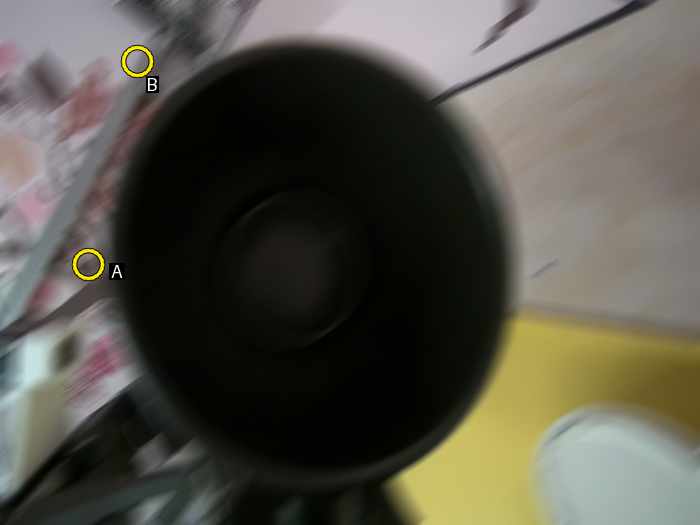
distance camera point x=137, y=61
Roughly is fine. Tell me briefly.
531 mm from the camera.
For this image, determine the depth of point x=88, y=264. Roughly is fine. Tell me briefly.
Depth: 514 mm.
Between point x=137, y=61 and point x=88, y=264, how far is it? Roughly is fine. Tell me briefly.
397 mm or so.
